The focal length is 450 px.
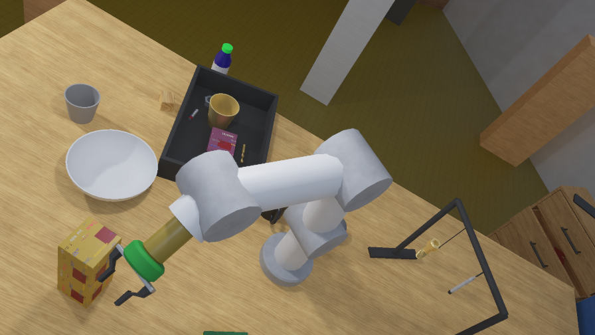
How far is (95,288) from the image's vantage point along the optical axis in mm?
869

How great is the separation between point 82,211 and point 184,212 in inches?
17.54

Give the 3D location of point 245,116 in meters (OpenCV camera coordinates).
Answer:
(-0.161, -0.157, 1.394)

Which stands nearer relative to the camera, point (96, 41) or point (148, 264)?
point (148, 264)

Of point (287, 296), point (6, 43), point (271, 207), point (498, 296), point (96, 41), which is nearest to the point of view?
point (271, 207)

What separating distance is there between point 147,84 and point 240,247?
1.855 feet

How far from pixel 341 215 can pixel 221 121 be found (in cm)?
53.6

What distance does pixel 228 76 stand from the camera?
4.469 ft

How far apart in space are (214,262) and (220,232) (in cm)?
37.3

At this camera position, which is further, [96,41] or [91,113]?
[96,41]

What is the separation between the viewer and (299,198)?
2.501ft

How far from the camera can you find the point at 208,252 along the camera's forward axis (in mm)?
1080

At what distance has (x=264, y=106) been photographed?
143.0cm

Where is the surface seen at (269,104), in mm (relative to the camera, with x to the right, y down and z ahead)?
(-86, -199, 1419)

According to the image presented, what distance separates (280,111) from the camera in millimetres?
2875

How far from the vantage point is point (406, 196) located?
1.476 m

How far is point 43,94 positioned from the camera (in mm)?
1158
